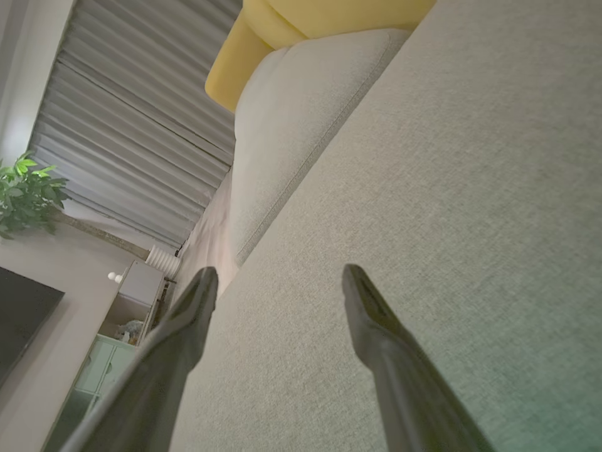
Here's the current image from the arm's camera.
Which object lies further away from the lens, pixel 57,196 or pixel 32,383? pixel 57,196
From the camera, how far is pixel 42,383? 1.91 m
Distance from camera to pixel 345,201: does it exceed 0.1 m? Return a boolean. true
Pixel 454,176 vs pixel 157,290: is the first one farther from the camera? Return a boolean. false
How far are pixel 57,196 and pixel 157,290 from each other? 1.32 m
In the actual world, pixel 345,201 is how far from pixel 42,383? 2.70 m
